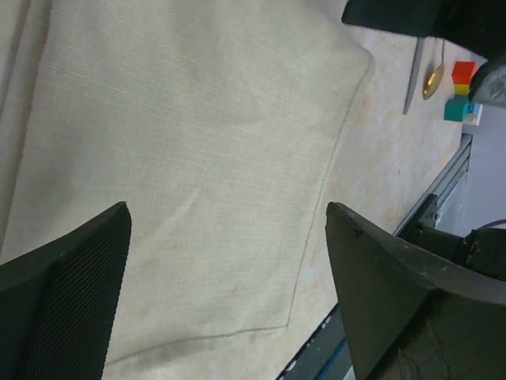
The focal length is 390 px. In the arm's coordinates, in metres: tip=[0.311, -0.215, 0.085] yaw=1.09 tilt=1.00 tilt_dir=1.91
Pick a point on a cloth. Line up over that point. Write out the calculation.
Cloth: at (188, 75)
Going straight down, the gripper lands at: (130, 181)
Offset right in the image: about 0.037 m
Offset up in the image: about 0.052 m
Image right, in the arm's axes = (cos(yaw), sin(yaw)) = (cos(1.09), sin(1.09)) = (0.462, 0.887)
Image up, in the arm's axes = (-sin(yaw), cos(yaw)) = (-0.887, 0.462)
Move = offset right * image right + offset up * image up = 0.037 * (0.462, 0.887) + 0.052 * (-0.887, 0.462) = (-0.029, 0.057) m
Goal = tip + move = (0.311, -0.215) + (-0.029, 0.057) = (0.282, -0.158) m
Length of the move = sqrt((-0.029)^2 + 0.057^2) = 0.064 m
Already lined up (within 0.02 m)? 0.064 >= 0.02, so no
